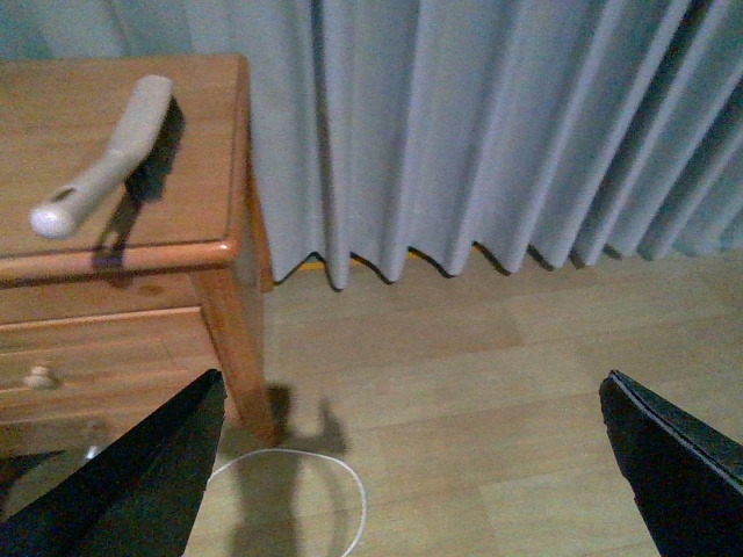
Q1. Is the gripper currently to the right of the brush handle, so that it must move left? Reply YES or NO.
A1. YES

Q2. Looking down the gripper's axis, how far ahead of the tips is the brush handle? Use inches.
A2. 7.3 in

